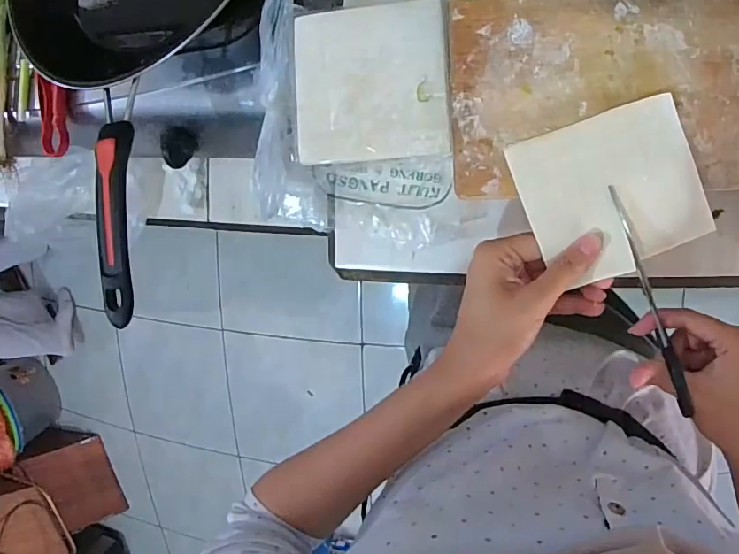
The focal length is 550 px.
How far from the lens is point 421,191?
0.381 meters

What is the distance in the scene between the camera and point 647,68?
0.278 meters

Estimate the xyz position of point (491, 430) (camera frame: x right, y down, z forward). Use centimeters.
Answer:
(7.5, 10.1, 33.9)

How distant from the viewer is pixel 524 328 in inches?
11.90

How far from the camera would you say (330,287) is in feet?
4.593

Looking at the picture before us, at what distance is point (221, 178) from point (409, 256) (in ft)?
1.093

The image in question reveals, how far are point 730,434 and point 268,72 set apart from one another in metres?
0.424

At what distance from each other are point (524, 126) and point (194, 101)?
0.344 m

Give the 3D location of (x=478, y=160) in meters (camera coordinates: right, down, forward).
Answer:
(0.064, -0.069, 0.314)

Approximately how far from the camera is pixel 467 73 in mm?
305

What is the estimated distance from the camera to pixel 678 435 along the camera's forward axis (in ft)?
1.227

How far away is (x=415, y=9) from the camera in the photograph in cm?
31.8

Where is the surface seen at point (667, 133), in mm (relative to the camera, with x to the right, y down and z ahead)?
(173, -82, 276)

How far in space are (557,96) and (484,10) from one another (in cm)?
6.9

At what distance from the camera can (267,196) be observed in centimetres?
45.1

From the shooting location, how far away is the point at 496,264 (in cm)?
31.3
